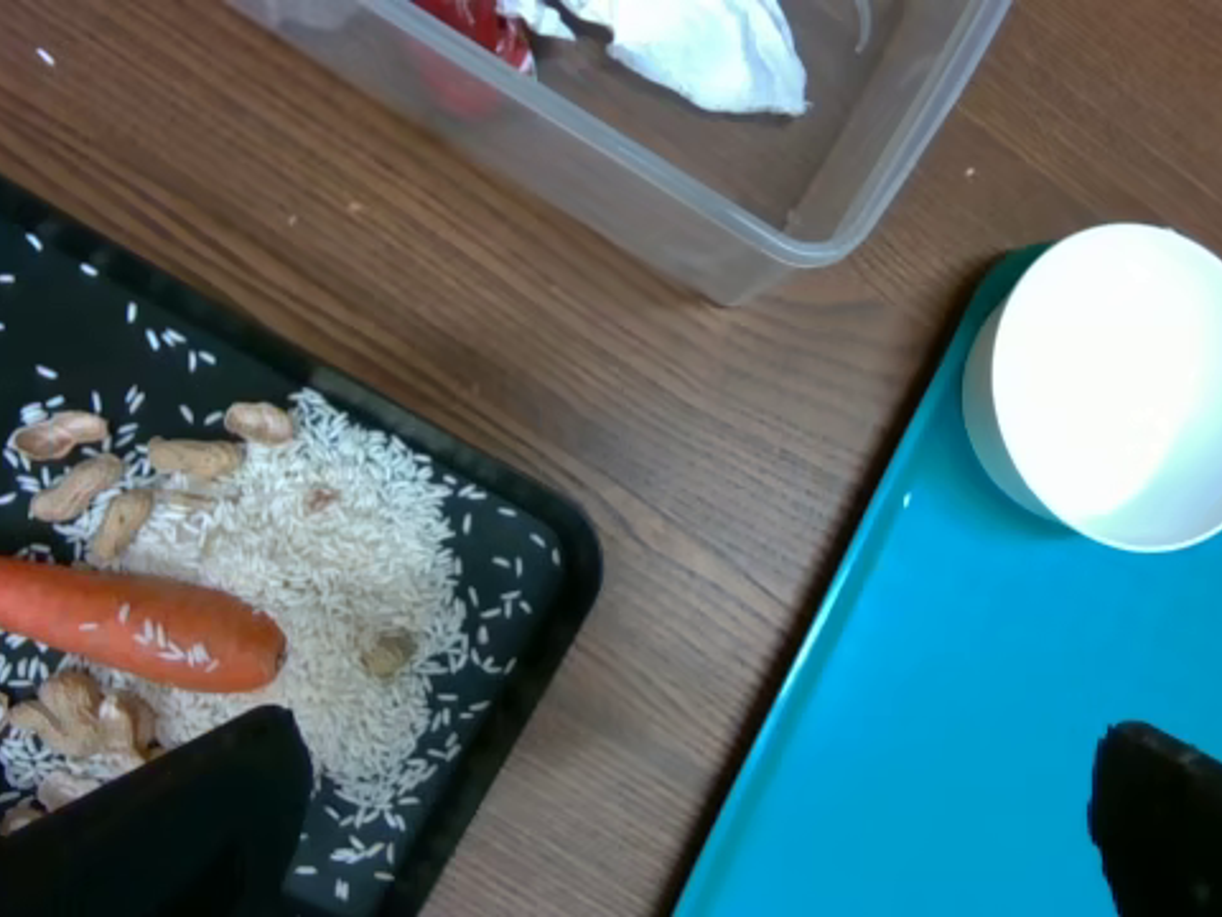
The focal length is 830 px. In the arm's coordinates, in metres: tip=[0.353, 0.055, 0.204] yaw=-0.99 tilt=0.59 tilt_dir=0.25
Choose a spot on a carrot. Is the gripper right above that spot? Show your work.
Carrot: pixel (92, 612)
Spot straight below the gripper: (576, 607)
Error right in the picture: about -0.148 m
Error up in the picture: about -0.001 m
Picture right, in the arm's axes = (cos(yaw), sin(yaw)) = (cos(-0.99), sin(-0.99)) = (0.549, -0.836)
Picture up, in the arm's axes = (-sin(yaw), cos(yaw)) = (0.836, 0.549)
Move = error right * picture right + error up * picture up = -0.148 * (0.549, -0.836) + (-0.001) * (0.836, 0.549) = (-0.082, 0.123) m
New position = tip + move = (0.353, 0.055) + (-0.082, 0.123) = (0.271, 0.178) m
Length of the move = sqrt((-0.082)^2 + 0.123^2) = 0.148 m
Lined up (within 0.02 m)? 0.148 >= 0.02, so no
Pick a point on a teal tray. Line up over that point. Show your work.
Teal tray: pixel (1001, 638)
Spot straight below the gripper: (576, 607)
Error right in the picture: about 0.171 m
Error up in the picture: about -0.014 m
Picture right, in the arm's axes = (cos(yaw), sin(yaw)) = (cos(-0.99), sin(-0.99)) = (0.549, -0.836)
Picture up, in the arm's axes = (-sin(yaw), cos(yaw)) = (0.836, 0.549)
Move = error right * picture right + error up * picture up = 0.171 * (0.549, -0.836) + (-0.014) * (0.836, 0.549) = (0.082, -0.151) m
New position = tip + move = (0.353, 0.055) + (0.082, -0.151) = (0.435, -0.096) m
Length of the move = sqrt(0.082^2 + (-0.151)^2) = 0.172 m
Lined up to begin with (within 0.02 m)? 0.172 >= 0.02, so no
